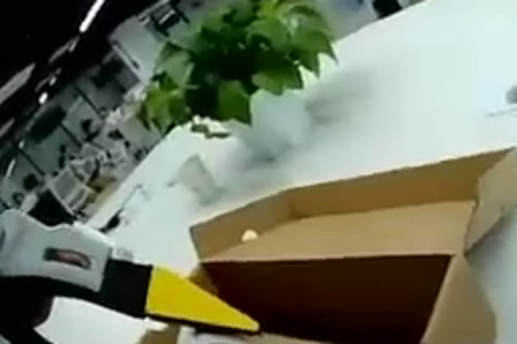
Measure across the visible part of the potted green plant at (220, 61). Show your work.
Physical size ≈ 23.5 cm
Edge pixels: (164, 50), (302, 79)
Apparent size = √((302 - 164)² + (79 - 50)²) = 141 px
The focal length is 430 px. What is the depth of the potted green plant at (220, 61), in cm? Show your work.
Distance from the camera = focal length · physical size / apparent size = 430 · 23.5 / 141 = 71.7 cm
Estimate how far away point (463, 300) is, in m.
0.211
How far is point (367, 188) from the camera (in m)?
0.443
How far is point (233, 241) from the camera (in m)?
0.482
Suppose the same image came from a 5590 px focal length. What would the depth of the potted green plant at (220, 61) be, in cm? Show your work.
Distance from the camera = focal length · physical size / apparent size = 5590 · 23.5 / 141 = 931.7 cm
